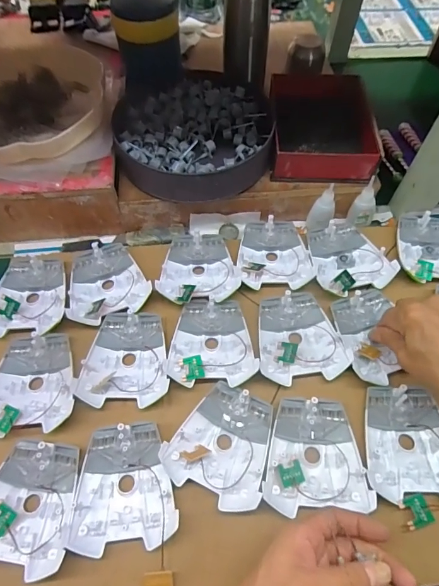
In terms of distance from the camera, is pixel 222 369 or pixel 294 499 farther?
pixel 222 369

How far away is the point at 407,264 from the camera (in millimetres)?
487

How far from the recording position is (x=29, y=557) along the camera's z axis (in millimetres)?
336

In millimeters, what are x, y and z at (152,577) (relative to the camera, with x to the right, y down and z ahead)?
(-59, 250, 334)

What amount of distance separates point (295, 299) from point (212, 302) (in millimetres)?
103

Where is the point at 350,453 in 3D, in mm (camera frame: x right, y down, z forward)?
(130, 160, 378)

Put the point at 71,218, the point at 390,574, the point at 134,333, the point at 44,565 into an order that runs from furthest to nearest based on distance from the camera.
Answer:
the point at 71,218, the point at 134,333, the point at 44,565, the point at 390,574

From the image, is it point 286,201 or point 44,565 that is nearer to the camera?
point 44,565

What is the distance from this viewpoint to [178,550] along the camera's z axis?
0.351m

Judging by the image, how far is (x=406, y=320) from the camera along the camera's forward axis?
35.1cm

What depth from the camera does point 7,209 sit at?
1.592ft

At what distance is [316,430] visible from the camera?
15.60 inches

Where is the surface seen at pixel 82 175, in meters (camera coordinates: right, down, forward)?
(-0.171, -0.146, 0.473)

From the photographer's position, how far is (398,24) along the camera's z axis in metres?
0.826

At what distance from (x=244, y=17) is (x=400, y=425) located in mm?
549

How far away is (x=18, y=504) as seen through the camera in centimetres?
36.1

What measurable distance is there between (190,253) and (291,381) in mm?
213

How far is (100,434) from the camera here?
1.276ft

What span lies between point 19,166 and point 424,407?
55.0 cm

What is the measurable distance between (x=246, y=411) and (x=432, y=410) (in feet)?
0.641

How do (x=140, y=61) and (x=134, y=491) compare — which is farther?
(x=140, y=61)

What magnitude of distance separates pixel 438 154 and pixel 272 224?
0.215 metres

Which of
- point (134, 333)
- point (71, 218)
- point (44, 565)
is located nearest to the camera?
point (44, 565)
